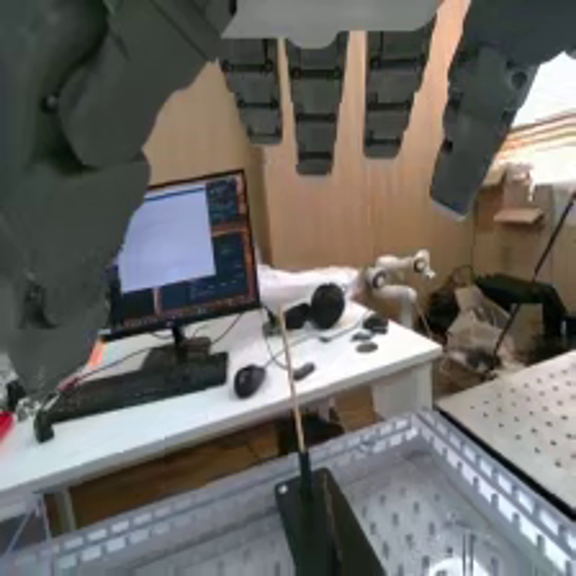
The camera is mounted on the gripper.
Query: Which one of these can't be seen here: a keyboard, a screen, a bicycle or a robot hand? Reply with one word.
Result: Bicycle
Query: Is the gap between the camera and point <137, 479> smaller than 4 m?
Result: yes
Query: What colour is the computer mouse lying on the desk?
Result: Black
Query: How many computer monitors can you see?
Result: One
Query: hey which is further back, the white desk near <194, 420> or point <387, 284>
Result: point <387, 284>
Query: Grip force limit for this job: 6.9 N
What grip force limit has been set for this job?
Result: 6.9 N
